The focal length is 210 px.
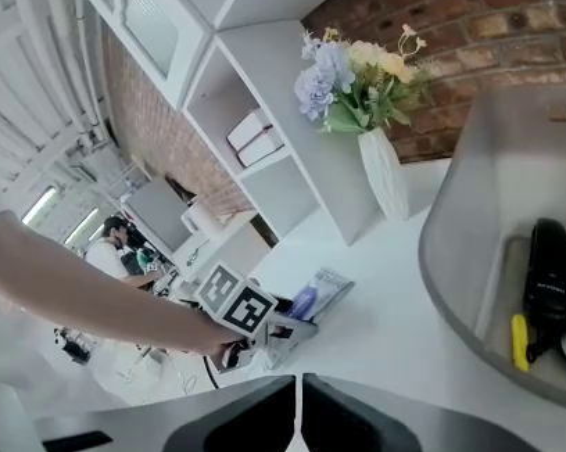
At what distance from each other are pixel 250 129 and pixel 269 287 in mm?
394

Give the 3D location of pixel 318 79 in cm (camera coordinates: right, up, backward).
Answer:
(4.5, 20.7, -27.5)

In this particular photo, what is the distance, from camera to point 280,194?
69.8 centimetres

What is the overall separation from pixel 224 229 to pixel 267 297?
1.27m

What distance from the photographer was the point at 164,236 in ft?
7.68

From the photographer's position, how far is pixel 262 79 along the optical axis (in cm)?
35.7

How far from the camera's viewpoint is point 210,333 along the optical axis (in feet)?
0.84

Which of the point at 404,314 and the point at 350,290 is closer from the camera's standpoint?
the point at 404,314

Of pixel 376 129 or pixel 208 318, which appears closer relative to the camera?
pixel 208 318

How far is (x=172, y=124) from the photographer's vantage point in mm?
1371

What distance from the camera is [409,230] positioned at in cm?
40.4

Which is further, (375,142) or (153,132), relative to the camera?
(153,132)

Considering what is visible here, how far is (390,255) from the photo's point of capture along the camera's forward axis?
381mm

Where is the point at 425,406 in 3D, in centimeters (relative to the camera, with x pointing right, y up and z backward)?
(5.3, -6.5, -4.9)

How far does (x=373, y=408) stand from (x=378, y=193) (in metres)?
0.43

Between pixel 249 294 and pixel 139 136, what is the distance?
2.62 m

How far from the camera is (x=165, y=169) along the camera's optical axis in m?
2.26
